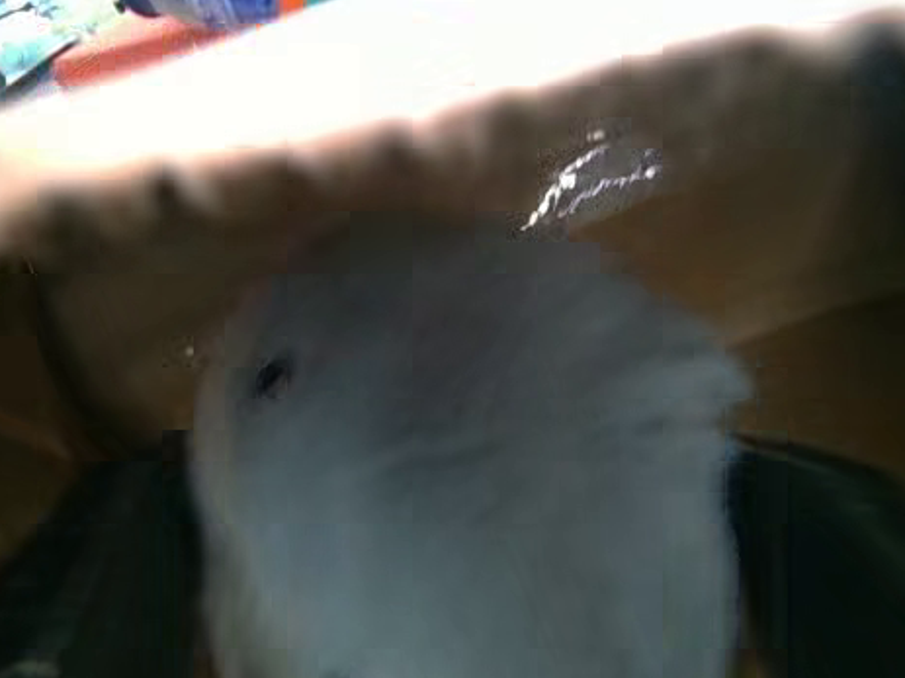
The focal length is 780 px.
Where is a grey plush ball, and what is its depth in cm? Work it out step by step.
Location: (474, 507)
Edge pixels: (200, 519), (733, 546)
Apparent span = √((733 − 200)² + (546 − 519)²) = 534 px
Real span ≈ 5.9 cm
Distance from the camera = focal length × real span / apparent span = 780 × 5.9 / 534 = 8.6 cm
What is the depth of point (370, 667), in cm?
8.0
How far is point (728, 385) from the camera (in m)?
0.09
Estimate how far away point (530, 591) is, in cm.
8.1
